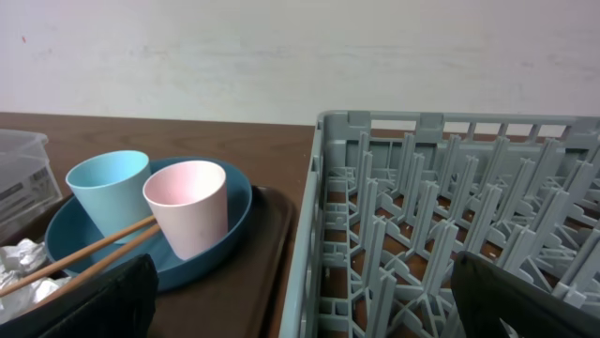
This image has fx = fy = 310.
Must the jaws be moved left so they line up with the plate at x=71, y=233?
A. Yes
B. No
A.
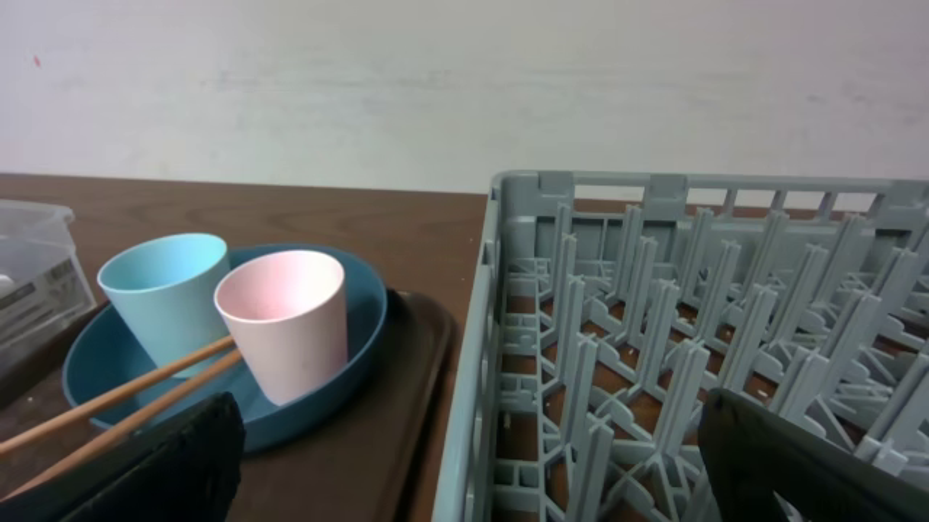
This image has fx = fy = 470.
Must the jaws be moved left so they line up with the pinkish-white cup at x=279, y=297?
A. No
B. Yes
B.
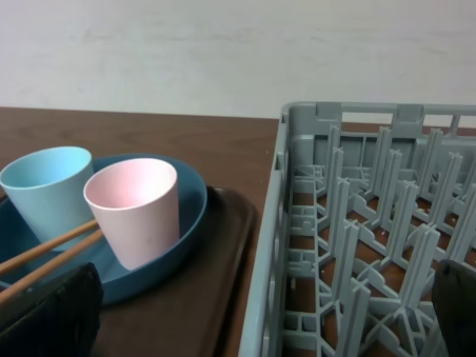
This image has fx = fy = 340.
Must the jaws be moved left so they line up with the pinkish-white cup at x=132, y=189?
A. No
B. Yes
B.
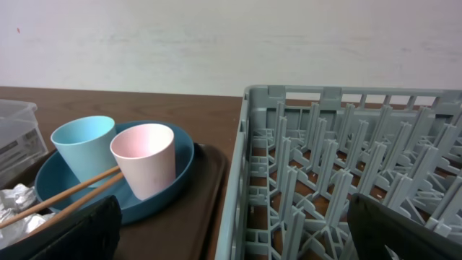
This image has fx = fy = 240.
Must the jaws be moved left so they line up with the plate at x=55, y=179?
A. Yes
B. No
A.
